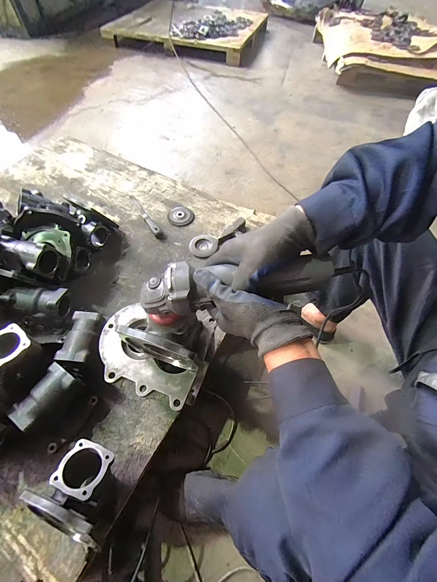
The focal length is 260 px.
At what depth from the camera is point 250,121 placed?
1.699 meters

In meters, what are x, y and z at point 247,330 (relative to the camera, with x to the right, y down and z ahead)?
(0.035, 0.047, 0.305)

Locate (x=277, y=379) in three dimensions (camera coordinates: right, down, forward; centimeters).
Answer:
(6.2, 9.4, 27.2)

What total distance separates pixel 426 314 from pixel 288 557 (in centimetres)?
42.9

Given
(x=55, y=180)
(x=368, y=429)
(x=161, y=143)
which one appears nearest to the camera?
(x=368, y=429)

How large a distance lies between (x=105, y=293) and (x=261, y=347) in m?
0.652

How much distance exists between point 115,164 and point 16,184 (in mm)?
409

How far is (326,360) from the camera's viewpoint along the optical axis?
2.642ft

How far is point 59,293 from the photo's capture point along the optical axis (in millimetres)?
641

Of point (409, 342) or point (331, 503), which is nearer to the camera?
point (331, 503)

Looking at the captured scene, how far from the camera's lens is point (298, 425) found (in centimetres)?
24.0

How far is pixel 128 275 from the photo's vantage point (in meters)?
0.820

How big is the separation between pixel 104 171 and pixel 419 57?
2369mm

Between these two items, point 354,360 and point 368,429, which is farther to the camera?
point 354,360

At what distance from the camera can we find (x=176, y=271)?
0.354 m

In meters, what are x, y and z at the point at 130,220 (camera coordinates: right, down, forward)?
(-0.329, -0.262, 0.952)

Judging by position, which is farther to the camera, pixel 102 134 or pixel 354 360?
pixel 102 134

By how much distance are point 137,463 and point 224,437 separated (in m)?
0.242

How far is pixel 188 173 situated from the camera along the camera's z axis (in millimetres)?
1353

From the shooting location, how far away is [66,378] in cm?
55.2

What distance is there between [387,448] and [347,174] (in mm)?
295

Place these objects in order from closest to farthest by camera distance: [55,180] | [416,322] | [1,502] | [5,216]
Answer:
1. [416,322]
2. [1,502]
3. [5,216]
4. [55,180]

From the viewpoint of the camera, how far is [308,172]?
4.359ft
